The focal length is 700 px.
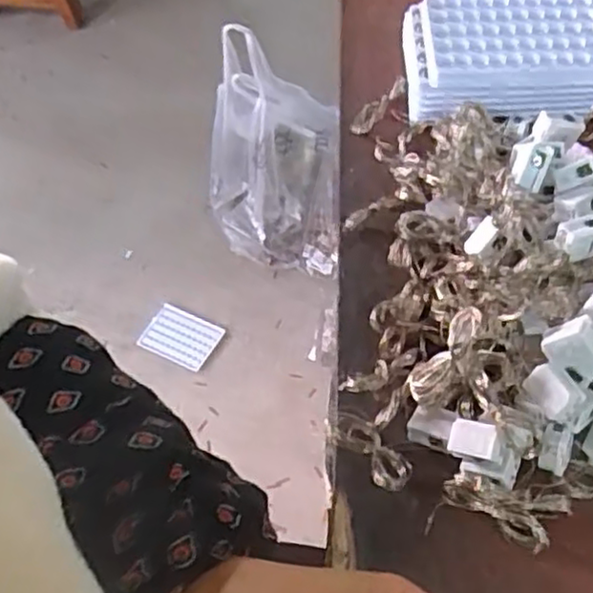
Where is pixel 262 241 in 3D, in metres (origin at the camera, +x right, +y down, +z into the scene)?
(-0.054, -0.095, 1.293)

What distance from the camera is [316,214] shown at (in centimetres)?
128.5

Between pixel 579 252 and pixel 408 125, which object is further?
pixel 408 125

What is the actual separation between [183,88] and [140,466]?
147.8cm

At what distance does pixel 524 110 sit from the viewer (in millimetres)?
468

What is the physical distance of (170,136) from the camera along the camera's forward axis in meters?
1.557

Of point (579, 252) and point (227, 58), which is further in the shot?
point (227, 58)

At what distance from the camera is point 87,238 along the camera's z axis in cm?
148.7

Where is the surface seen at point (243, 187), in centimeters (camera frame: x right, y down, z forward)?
(-8.9, -19.6, 135.6)

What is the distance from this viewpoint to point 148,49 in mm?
1783

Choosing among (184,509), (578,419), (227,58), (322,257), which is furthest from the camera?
(322,257)

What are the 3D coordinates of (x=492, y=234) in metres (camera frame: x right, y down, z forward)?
(0.110, -0.034, 0.383)

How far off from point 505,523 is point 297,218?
1005 millimetres

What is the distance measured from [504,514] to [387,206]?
0.210 m

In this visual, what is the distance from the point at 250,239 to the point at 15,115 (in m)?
0.683

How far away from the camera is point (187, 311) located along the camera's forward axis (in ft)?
4.330

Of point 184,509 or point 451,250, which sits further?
point 451,250

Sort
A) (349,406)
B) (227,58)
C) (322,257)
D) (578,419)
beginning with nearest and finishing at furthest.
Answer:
(578,419), (349,406), (227,58), (322,257)

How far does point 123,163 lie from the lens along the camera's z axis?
5.078 ft

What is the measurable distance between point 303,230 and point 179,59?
2.242ft

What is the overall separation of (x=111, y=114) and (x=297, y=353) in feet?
2.400

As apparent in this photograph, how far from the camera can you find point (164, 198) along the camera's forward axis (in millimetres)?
1482

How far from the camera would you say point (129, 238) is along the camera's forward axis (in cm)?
147.3
